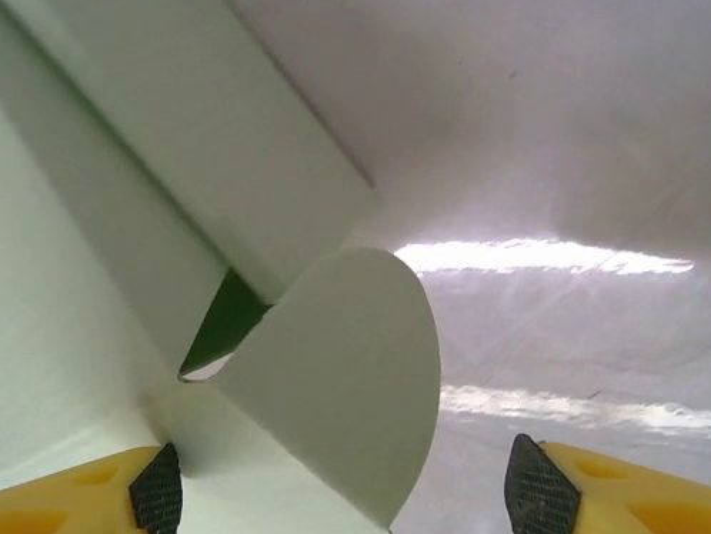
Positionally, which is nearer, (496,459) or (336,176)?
(336,176)

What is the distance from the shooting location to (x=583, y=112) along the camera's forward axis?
9.6 cm

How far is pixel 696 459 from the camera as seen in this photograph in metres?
0.129

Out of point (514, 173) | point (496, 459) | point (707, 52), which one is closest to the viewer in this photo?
point (707, 52)

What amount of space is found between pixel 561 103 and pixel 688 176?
0.024m

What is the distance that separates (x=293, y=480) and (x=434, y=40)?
0.076 metres

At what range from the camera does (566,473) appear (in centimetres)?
7.6

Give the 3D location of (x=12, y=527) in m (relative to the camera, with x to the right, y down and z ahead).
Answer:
(-0.043, 0.033, 0.069)

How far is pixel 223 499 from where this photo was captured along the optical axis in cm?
9.3

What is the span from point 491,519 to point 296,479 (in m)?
0.114

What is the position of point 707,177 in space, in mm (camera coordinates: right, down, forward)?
(58, -15, 94)

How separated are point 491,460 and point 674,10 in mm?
118

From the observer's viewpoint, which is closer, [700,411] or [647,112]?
[647,112]

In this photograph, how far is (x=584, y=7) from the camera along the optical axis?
8.7cm

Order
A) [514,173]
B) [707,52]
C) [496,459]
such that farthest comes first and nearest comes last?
[496,459], [514,173], [707,52]

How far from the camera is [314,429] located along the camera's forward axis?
8.1 centimetres

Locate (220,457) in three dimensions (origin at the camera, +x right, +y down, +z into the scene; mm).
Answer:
(-21, 29, 85)

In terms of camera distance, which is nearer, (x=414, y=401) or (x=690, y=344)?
(x=414, y=401)

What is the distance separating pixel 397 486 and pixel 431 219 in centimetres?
5.6

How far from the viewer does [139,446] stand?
0.091 m

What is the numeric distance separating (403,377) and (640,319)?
56 mm

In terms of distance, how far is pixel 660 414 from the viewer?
4.95 inches

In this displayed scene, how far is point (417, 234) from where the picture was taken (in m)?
0.123
